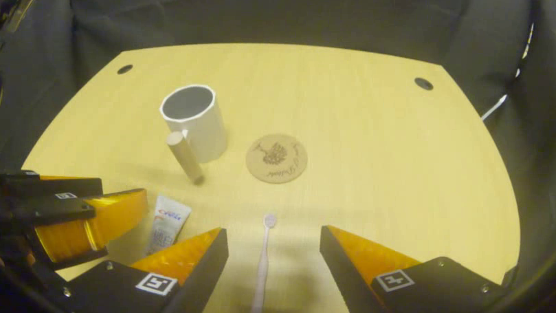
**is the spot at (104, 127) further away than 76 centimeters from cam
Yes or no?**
no

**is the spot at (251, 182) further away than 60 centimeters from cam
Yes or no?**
no

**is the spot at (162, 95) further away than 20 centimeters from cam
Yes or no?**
yes

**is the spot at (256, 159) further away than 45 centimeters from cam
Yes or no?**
no

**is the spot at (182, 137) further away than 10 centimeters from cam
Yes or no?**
yes

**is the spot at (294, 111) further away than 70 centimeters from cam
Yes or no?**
no

